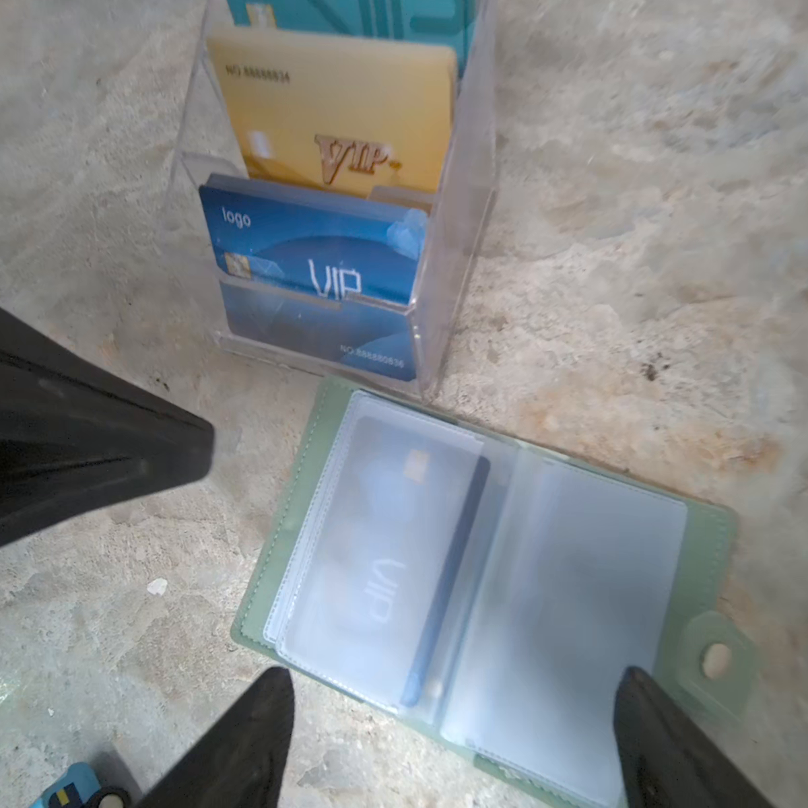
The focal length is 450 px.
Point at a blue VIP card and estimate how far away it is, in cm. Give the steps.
Position in the image: (335, 248)
Endpoints: (294, 350), (324, 192)
Size in pixels = √((324 − 294)² + (350 − 192)²) = 161 px
Actual size ≈ 6.1 cm
Distance = focal length × actual size / size in pixels = 450 × 6.1 / 161 = 17.0 cm
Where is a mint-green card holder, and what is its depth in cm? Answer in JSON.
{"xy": [470, 576], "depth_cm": 16.1}
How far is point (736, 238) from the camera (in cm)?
17.4
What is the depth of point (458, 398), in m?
0.18
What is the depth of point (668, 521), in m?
0.15
